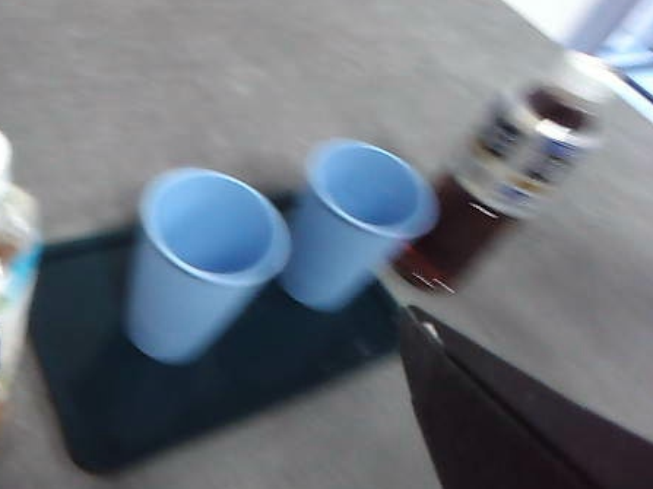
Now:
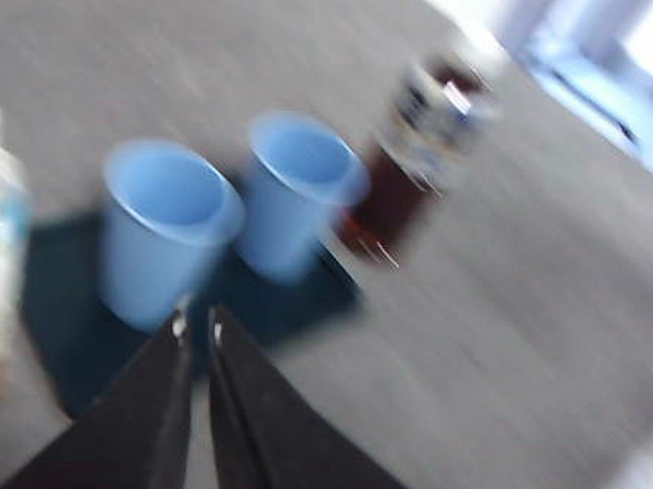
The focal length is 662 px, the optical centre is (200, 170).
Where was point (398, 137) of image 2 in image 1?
[477, 170]
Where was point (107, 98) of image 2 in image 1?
[147, 100]
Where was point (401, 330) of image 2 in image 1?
hidden
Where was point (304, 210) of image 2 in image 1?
[361, 244]
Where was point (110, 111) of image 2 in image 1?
[149, 115]
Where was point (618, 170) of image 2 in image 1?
out of view
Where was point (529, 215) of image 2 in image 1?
[609, 250]
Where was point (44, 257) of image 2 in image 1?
[70, 282]
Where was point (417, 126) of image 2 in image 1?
[502, 160]
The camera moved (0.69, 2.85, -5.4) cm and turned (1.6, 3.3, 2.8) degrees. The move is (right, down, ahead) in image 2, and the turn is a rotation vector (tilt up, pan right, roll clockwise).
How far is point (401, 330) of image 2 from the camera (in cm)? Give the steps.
Match in image 1: hidden, so can't triangulate
Depth by eye ≈ 54.1 cm
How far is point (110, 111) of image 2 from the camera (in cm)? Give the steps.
Match in image 1: (149, 115)
Lens distortion: small
Without the rotation = (149, 115) rotated by (-1.6, -3.3, -2.8) degrees = (108, 137)
Disparity in y = 137 - 111 = 26 px
Pixels from centre = 137 - 170 = -33 px
Depth = (focal length · move down - pixels from centre · move ahead) / disparity = (662 · 2.85 - (-33) · (-5.4)) / 26 = (1886.7 - 178.2) / 26 = 1708.5 / 26 = 65.7 cm
